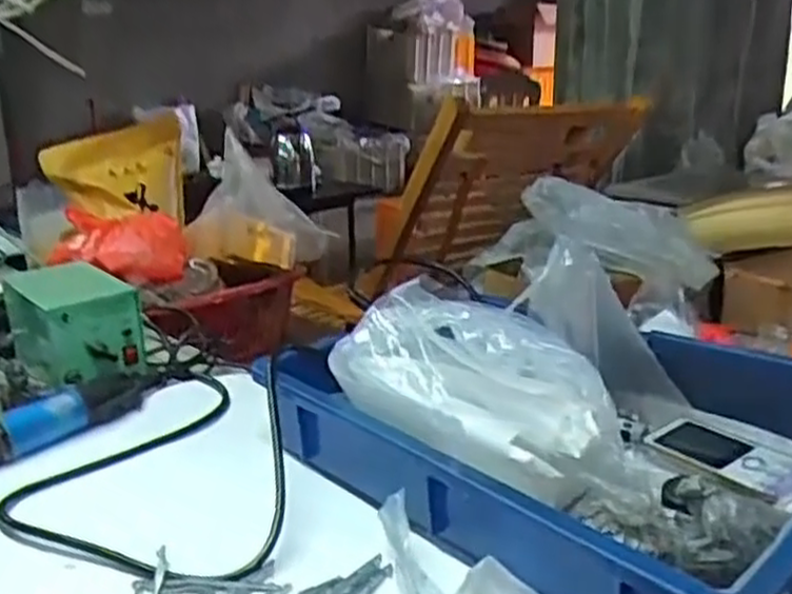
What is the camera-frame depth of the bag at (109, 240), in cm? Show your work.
Edges: (49, 255), (187, 262)
Real size parallel to the image plane ≈ 20.0 cm
Size in pixels = √((187 − 49)² + (262 − 255)²) = 138 px
Focal length ≈ 810 px
Depth = focal length × real size / size in pixels = 810 × 20.0 / 138 = 117.4 cm
